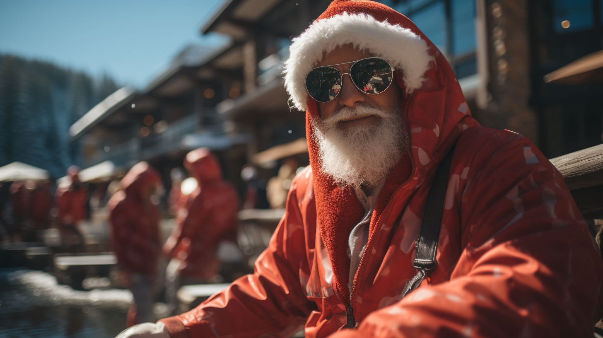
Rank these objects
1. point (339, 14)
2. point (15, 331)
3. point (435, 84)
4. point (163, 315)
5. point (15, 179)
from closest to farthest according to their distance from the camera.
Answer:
point (435, 84) → point (339, 14) → point (15, 331) → point (163, 315) → point (15, 179)

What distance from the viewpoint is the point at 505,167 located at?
939 mm

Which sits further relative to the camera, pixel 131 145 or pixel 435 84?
pixel 131 145

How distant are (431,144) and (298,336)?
259 cm

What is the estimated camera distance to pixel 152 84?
58.9 ft

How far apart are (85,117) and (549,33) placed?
1126 cm

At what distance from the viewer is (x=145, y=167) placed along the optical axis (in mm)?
4320

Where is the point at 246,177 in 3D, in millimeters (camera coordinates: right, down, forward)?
(-1493, 242, 9805)

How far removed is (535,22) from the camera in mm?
6391

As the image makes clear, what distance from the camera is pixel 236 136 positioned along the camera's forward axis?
50.0ft

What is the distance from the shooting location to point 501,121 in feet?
20.2

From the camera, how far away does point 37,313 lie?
522 cm

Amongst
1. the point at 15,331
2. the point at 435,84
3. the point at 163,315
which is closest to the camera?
the point at 435,84

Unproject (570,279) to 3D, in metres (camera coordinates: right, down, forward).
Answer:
(0.55, 0.22, 0.73)

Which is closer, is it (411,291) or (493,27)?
(411,291)

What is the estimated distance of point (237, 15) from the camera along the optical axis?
36.7 feet

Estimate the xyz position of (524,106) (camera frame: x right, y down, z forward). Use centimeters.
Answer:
(387, -109, 624)

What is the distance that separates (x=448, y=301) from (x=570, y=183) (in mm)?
1022

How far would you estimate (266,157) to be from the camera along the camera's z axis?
32.2ft

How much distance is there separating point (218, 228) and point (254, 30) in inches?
337

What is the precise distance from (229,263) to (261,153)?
630cm

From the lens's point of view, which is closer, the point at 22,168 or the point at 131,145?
the point at 22,168

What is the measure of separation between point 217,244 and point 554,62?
6.40 metres
